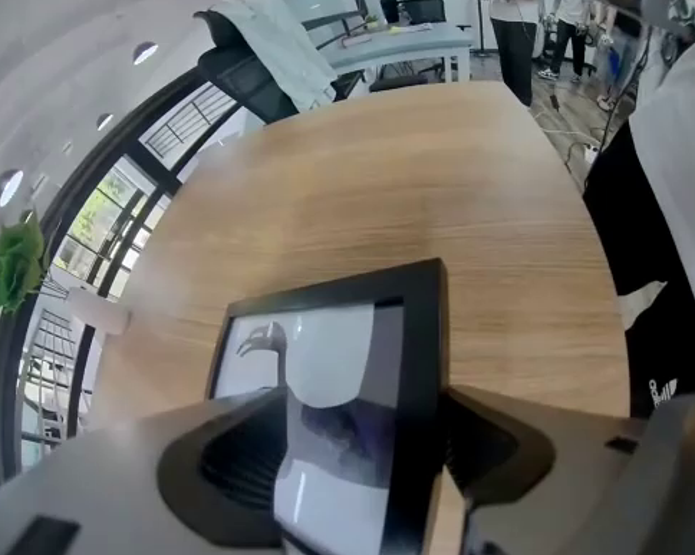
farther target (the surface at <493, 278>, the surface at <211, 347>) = the surface at <211, 347>
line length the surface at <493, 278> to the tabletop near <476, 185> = 10.6 cm
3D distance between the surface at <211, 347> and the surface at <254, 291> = 8.3 cm
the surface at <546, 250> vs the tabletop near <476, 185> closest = the surface at <546, 250>
